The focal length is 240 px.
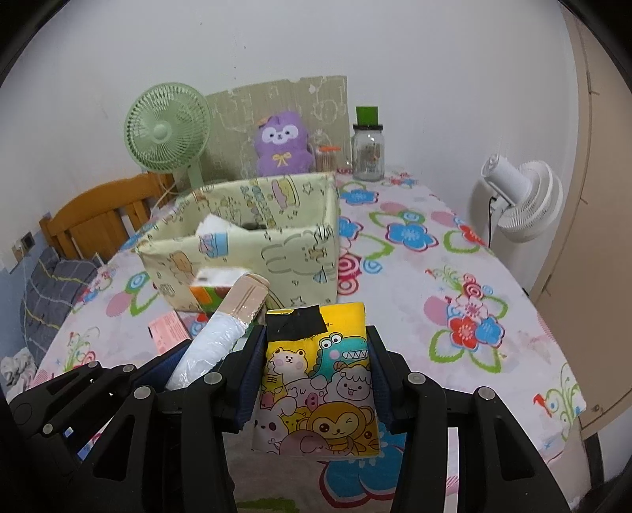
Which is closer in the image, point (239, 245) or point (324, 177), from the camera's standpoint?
point (239, 245)

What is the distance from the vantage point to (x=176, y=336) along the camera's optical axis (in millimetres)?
215

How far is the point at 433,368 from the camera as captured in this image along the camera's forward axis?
0.579ft

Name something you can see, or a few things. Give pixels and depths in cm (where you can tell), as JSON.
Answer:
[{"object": "yellow cartoon tissue pack", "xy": [320, 379], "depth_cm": 9.3}, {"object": "flowered tablecloth", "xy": [434, 283], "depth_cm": 25.6}, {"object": "white fan", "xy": [521, 201]}]

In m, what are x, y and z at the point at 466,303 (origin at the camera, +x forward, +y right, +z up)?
(0.226, 0.166, -0.036)

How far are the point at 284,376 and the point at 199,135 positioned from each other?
519 mm

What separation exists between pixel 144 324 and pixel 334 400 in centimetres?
26.8

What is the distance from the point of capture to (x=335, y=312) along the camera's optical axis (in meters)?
0.12

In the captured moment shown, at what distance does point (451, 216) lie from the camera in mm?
388

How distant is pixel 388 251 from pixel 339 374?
0.25 metres

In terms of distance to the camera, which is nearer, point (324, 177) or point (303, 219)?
point (324, 177)

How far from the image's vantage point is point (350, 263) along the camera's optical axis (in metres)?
0.30

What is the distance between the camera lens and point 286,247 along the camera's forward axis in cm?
18.3

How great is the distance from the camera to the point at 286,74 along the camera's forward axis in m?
0.49

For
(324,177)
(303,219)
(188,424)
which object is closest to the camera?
(188,424)

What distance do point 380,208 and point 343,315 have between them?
13.99 inches

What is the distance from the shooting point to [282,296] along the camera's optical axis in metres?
0.22

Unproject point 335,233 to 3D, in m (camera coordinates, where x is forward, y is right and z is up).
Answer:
(0.192, 0.017, 0.029)
